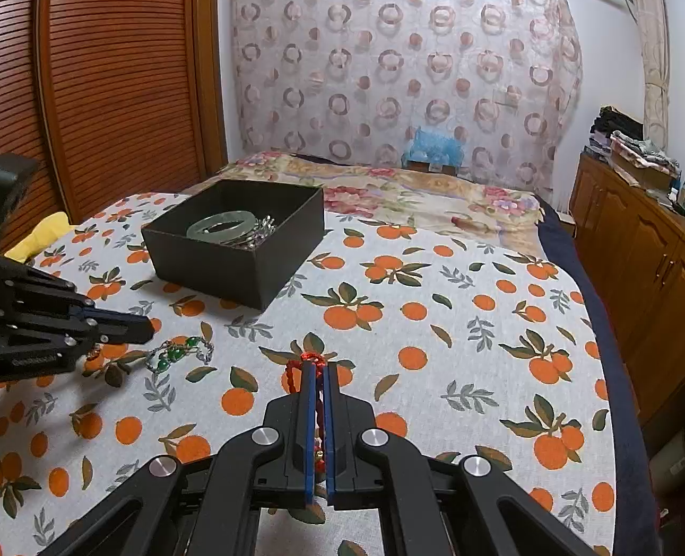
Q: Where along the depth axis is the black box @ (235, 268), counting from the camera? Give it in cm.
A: 23.3 cm
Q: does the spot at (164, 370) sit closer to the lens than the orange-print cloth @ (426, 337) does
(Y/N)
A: Y
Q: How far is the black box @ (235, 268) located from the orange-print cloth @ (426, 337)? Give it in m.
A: 0.150 m
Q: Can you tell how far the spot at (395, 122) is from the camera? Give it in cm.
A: 191.0 cm
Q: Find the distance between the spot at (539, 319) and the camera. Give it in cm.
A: 24.7 cm
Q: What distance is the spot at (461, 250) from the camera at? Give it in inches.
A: 12.9 in
